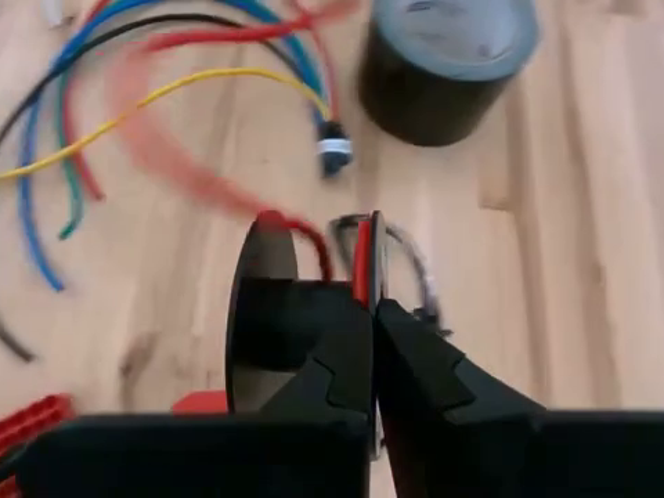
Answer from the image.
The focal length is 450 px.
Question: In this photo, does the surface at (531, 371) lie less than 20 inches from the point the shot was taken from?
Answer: yes

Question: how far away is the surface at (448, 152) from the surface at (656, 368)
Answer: 8 inches

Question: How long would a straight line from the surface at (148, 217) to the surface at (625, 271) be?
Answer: 13 inches

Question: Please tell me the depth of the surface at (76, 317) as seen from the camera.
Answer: 10 inches

